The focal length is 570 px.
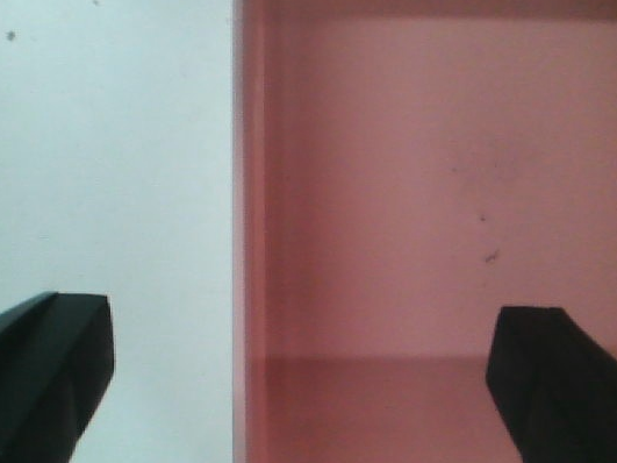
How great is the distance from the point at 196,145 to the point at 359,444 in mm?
173

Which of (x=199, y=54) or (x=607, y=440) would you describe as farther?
(x=199, y=54)

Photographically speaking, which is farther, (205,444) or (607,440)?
(205,444)

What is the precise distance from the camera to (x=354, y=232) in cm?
30.0

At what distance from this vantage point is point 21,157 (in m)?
0.28

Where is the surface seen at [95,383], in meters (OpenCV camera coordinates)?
(-0.042, 0.030, 0.112)

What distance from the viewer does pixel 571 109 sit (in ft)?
1.01

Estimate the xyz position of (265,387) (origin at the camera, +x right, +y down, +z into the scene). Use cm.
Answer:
(-2.1, 7.6, 27.9)

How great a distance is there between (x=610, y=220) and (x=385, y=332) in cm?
13.4

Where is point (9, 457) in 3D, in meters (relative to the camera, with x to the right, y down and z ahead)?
(-0.039, 0.030, 0.075)

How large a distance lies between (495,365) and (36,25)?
0.28 m

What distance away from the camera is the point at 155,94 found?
291 millimetres

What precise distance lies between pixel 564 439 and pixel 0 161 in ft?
0.93

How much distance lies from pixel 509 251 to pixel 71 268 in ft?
0.73

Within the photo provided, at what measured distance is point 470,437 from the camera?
29.4 cm

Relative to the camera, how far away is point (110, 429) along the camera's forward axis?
0.28m

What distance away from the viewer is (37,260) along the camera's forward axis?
0.28 m

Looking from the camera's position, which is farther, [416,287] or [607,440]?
[416,287]

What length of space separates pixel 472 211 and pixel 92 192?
0.20 m

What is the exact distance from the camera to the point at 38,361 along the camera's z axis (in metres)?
0.09

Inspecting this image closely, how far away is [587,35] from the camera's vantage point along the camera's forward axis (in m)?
0.31
